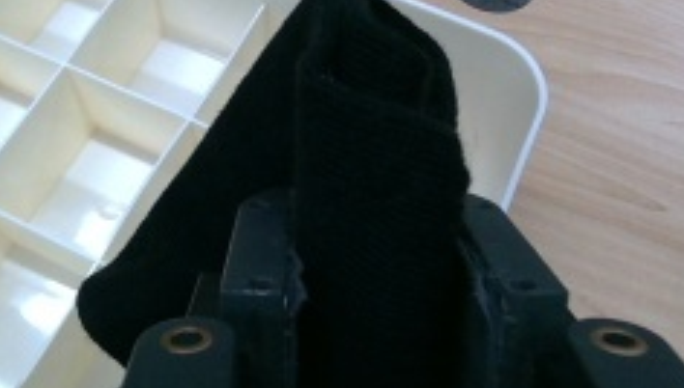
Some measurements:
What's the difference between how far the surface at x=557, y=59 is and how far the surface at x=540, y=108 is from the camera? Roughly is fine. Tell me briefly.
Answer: Depth difference is 11 centimetres.
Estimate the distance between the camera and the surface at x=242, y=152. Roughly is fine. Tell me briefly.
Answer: Maybe 11 centimetres.
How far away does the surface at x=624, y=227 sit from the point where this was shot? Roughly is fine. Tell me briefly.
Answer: It's roughly 29 centimetres from the lens.
